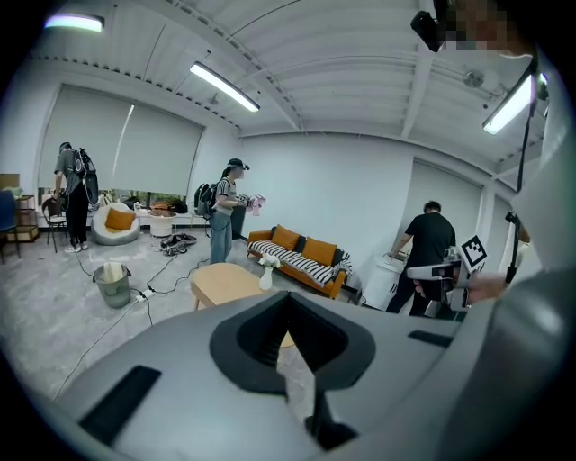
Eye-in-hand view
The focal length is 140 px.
Between pixel 366,203 and pixel 292,194, what's the distance? In feet, please. Reply in plain English.
From pixel 366,203 to pixel 292,194 it is 4.5ft.
Give me the range from the camera to pixel 360,166. In feet, please. Reply in plain English.
The range from the camera to pixel 360,166 is 6.7ft.
Judging from the image, how far is pixel 344,131 from pixel 185,148? In feet, please. Reply in plain English.
A straight line from pixel 344,131 to pixel 185,148 would be 11.1ft long.
What's the camera depth reading for pixel 185,148? In feet, please. Reply in plain English.
The distance between the lens and pixel 185,148 is 8.1ft.
the depth at pixel 316,270? In feet, please. Reply in plain English.
In this image, the depth of pixel 316,270 is roughly 6.1ft.
What's the 3D distance pixel 289,117 to pixel 316,270? In feet, please. Reply in plain English.
Measured in 3D, the distance from pixel 289,117 to pixel 316,270 is 8.5ft.
Pixel 366,203 — depth? In feet, please. Reply in plain English.
Pixel 366,203 appears at a camera distance of 6.7ft.
How far back from the lens is pixel 292,194? In feet, please. Reply in plain English.
The z-distance from the camera to pixel 292,194 is 8.8ft.
